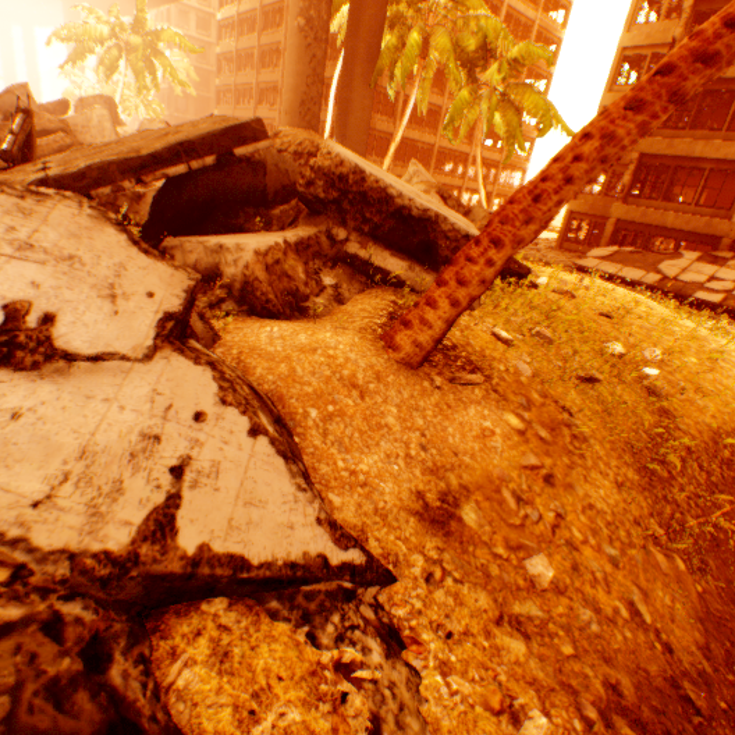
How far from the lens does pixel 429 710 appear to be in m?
2.16

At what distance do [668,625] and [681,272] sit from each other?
58.9 feet

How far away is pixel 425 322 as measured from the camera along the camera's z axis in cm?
427

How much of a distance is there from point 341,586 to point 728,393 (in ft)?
31.0

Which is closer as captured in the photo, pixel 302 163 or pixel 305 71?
pixel 302 163

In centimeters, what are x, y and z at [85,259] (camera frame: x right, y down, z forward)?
(-161, -62, 252)

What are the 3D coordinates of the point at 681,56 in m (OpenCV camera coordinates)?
(2.07, -2.05, 2.89)

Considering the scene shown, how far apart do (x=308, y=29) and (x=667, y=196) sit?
68.2ft

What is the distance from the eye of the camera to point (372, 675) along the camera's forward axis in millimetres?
2118

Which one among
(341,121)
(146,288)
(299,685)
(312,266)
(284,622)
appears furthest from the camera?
(341,121)

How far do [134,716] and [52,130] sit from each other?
673 inches

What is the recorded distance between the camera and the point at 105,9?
4706 centimetres

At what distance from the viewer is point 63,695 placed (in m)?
1.43

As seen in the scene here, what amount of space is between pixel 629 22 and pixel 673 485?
30.0 meters

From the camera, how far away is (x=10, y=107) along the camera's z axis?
13145 mm

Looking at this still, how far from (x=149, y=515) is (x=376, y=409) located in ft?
7.49

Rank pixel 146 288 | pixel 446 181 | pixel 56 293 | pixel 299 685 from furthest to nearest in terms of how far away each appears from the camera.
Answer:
pixel 446 181 > pixel 146 288 > pixel 56 293 > pixel 299 685

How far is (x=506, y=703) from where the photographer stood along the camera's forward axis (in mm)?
2463

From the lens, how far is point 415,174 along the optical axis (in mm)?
12894

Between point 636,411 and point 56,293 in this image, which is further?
point 636,411

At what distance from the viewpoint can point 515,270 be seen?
7924 mm

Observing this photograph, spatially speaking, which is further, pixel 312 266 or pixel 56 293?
pixel 312 266

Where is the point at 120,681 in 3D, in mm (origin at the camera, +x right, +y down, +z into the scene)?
(-892, 1130, 1633)
